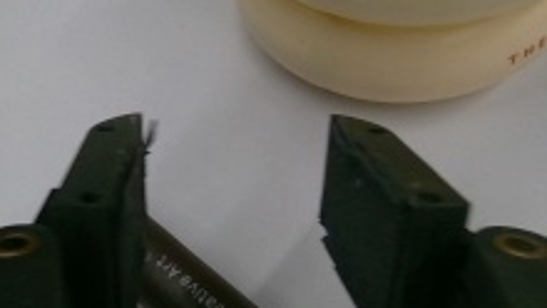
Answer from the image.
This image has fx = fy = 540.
In three-dimensional space, how far apart are the spot at x=520, y=257 and the spot at x=493, y=209? Answer in metres.
=> About 0.078 metres.
Depth estimate for the spot at x=493, y=209, please. Answer in metres.
=> 0.150 metres.
What's the spatial distance between the spot at x=192, y=222 and the spot at x=274, y=18? Answer in metres.
=> Looks like 0.062 metres.
Are the camera and the spot at x=192, y=222 separated by more than 0.09 metres?
=> yes
Depth to the spot at x=274, y=18, please. Answer in metres.
=> I'd estimate 0.153 metres.
Which one is closer to the lens, the spot at x=379, y=48 or the spot at x=520, y=257, in this image?
=> The spot at x=520, y=257, I think.
